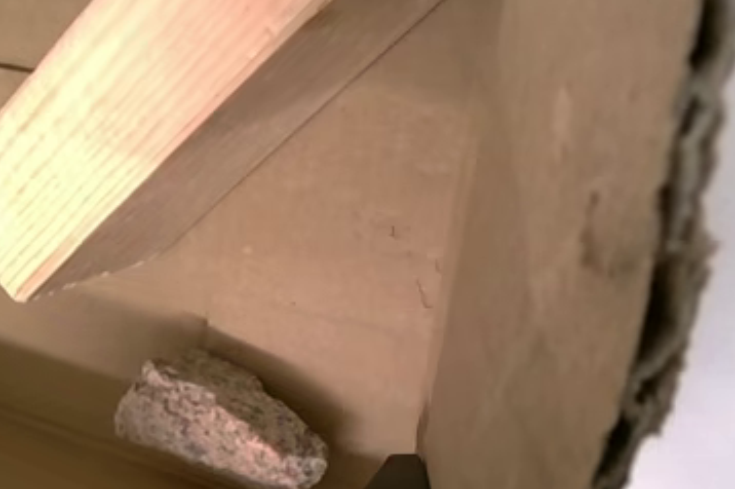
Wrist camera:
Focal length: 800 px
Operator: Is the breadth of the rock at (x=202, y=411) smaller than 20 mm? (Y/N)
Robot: N
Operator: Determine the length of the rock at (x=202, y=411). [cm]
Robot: 6.4 cm
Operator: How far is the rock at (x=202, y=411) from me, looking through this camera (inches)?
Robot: 9.3 in
